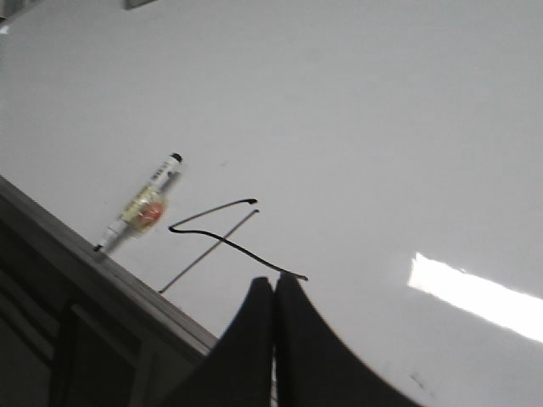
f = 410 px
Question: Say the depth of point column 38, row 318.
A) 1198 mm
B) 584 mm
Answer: B

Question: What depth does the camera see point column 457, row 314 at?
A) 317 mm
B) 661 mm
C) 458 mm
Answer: A

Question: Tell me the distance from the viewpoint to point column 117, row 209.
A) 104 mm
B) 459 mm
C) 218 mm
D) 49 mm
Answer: B

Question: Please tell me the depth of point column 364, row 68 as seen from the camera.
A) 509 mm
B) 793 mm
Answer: A

